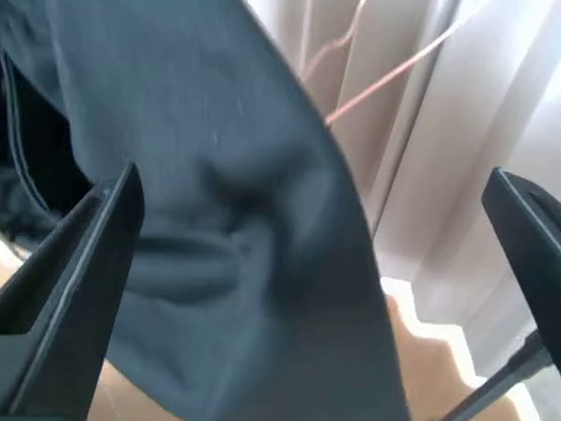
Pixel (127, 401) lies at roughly 1.19 m from the camera.
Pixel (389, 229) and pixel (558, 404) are 0.57 m apart.
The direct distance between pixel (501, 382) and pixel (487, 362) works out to 0.79 m.
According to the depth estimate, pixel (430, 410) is 1.21 m from the camera.
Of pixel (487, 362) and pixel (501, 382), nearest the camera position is pixel (501, 382).
